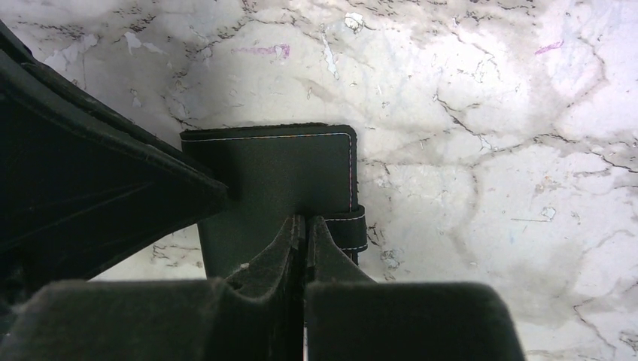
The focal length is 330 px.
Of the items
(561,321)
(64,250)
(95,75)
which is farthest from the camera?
(561,321)

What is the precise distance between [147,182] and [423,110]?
4.67 inches

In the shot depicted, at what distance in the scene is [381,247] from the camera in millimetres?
172

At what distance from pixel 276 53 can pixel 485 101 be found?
9.6 centimetres

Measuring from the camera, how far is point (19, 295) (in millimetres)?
98

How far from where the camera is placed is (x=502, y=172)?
15.4cm

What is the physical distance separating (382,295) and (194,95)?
148 mm

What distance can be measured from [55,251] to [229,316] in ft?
0.340

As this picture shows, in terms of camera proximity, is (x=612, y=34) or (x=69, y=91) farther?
(x=612, y=34)

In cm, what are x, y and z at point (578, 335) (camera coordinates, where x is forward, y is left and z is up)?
(17.9, -14.4, -8.5)

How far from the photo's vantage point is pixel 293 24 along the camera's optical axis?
0.141 meters

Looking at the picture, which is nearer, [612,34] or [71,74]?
[612,34]

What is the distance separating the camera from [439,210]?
16.3cm

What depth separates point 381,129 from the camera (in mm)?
152

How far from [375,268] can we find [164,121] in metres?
0.132

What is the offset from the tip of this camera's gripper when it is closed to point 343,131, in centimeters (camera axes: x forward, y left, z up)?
(0.0, -1.5, 4.2)

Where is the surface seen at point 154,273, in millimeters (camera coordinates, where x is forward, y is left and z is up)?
(189, 97, -53)

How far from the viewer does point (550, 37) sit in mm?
135

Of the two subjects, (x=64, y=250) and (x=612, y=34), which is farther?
(x=612, y=34)

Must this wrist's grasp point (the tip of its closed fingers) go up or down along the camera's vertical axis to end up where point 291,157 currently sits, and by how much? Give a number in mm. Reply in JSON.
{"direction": "up", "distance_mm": 31}

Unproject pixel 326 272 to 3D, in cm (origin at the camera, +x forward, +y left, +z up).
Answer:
(8.3, -0.1, -2.3)

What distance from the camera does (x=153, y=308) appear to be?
0.032 m

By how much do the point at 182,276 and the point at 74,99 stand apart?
0.377ft

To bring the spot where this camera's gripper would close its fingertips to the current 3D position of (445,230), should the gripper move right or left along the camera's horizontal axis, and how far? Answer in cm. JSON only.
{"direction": "right", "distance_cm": 6.9}

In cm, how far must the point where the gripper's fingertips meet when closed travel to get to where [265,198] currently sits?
2.7

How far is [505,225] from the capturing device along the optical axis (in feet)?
0.532

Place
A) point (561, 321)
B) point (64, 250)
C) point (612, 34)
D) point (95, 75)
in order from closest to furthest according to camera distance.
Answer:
1. point (64, 250)
2. point (612, 34)
3. point (95, 75)
4. point (561, 321)
